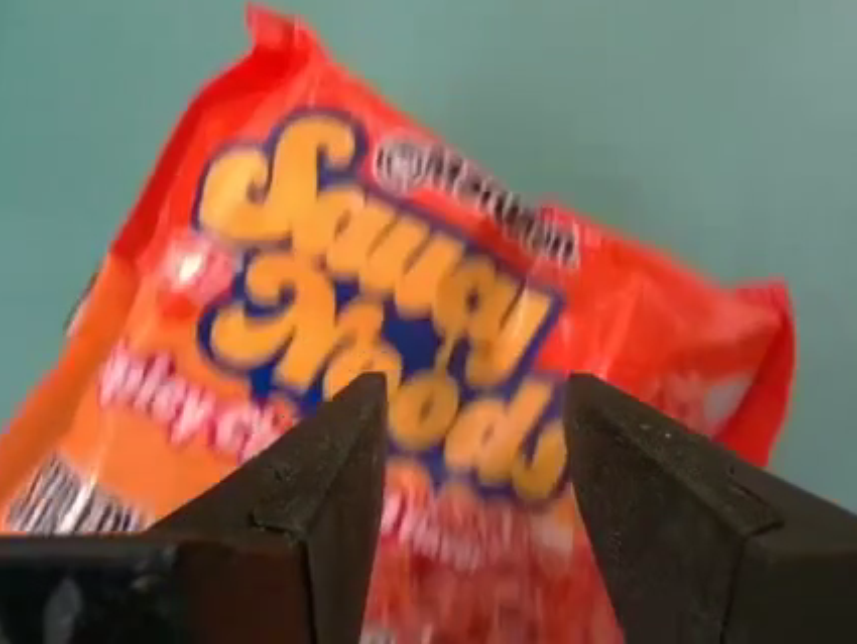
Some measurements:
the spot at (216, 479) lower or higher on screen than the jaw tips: lower
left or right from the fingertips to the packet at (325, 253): left
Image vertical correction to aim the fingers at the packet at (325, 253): up
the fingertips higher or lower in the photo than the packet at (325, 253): lower
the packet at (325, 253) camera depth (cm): 12
